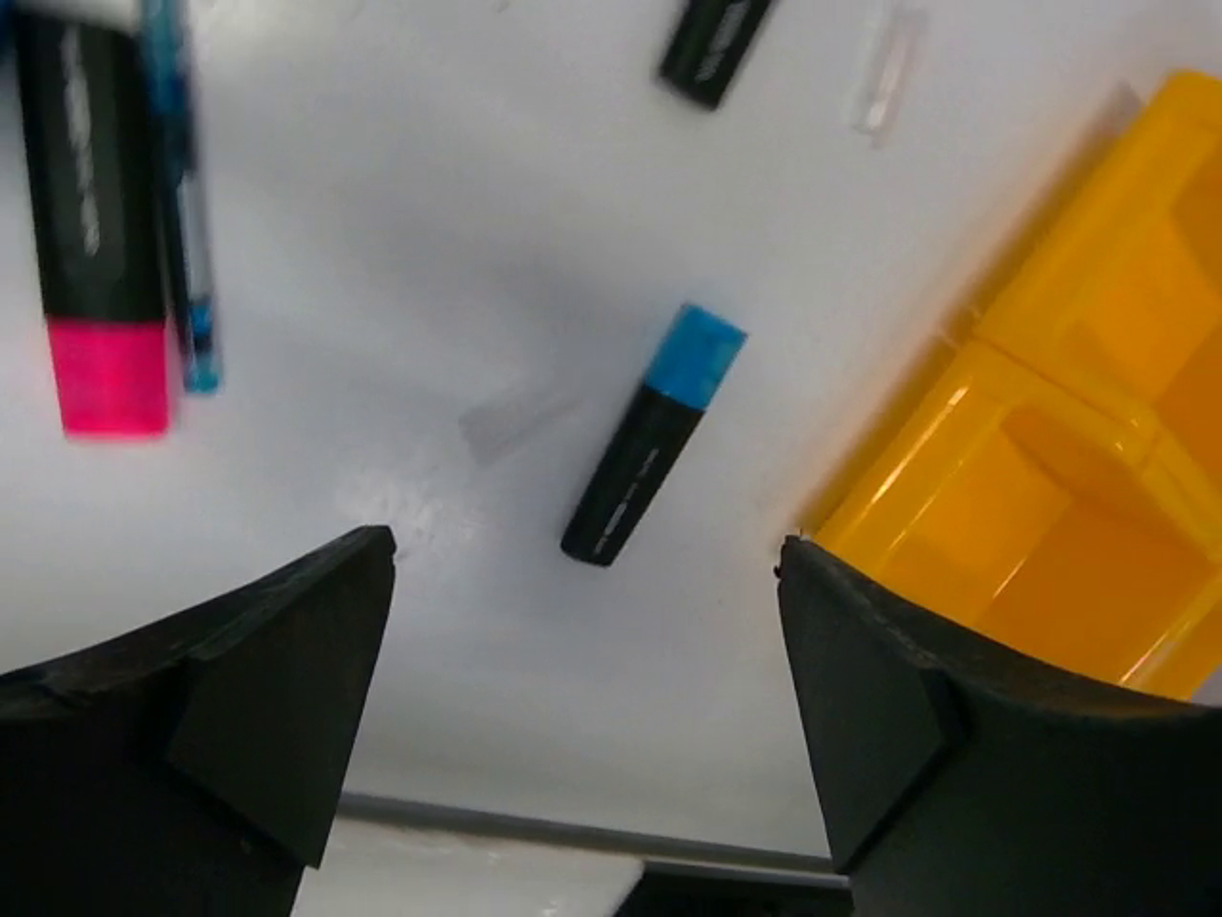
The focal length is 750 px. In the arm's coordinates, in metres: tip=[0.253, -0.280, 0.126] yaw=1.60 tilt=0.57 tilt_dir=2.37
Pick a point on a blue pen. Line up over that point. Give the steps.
Blue pen: at (163, 29)
Spot straight below the gripper: (444, 357)
Error right in the image: about -0.059 m
Error up in the image: about 0.093 m
Image right, in the arm's axes = (cos(yaw), sin(yaw)) = (cos(1.60), sin(1.60)) = (-0.029, 1.000)
Image up, in the arm's axes = (-sin(yaw), cos(yaw)) = (-1.000, -0.029)
Move = error right * image right + error up * image up = -0.059 * (-0.029, 1.000) + 0.093 * (-1.000, -0.029) = (-0.091, -0.062) m
Target = tip + move = (0.253, -0.280) + (-0.091, -0.062) = (0.162, -0.342) m
Distance to move = sqrt((-0.091)^2 + (-0.062)^2) = 0.110 m
Lined up already (within 0.02 m)? 0.110 >= 0.02, so no
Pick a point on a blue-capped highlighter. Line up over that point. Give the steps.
Blue-capped highlighter: at (697, 352)
Spot straight below the gripper: (444, 357)
Error right in the image: about 0.085 m
Error up in the image: about -0.005 m
Image right, in the arm's axes = (cos(yaw), sin(yaw)) = (cos(1.60), sin(1.60)) = (-0.029, 1.000)
Image up, in the arm's axes = (-sin(yaw), cos(yaw)) = (-1.000, -0.029)
Move = error right * image right + error up * image up = 0.085 * (-0.029, 1.000) + (-0.005) * (-1.000, -0.029) = (0.003, 0.085) m
Target = tip + move = (0.253, -0.280) + (0.003, 0.085) = (0.256, -0.195) m
Distance to move = sqrt(0.003^2 + 0.085^2) = 0.085 m
Lined up already (within 0.02 m)? 0.085 >= 0.02, so no
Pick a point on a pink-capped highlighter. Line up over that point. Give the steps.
Pink-capped highlighter: at (90, 157)
Spot straight below the gripper: (444, 357)
Error right in the image: about -0.081 m
Error up in the image: about 0.066 m
Image right, in the arm's axes = (cos(yaw), sin(yaw)) = (cos(1.60), sin(1.60)) = (-0.029, 1.000)
Image up, in the arm's axes = (-sin(yaw), cos(yaw)) = (-1.000, -0.029)
Move = error right * image right + error up * image up = -0.081 * (-0.029, 1.000) + 0.066 * (-1.000, -0.029) = (-0.064, -0.083) m
Target = tip + move = (0.253, -0.280) + (-0.064, -0.083) = (0.189, -0.363) m
Distance to move = sqrt((-0.064)^2 + (-0.083)^2) = 0.105 m
Lined up already (within 0.02 m)? 0.105 >= 0.02, so no
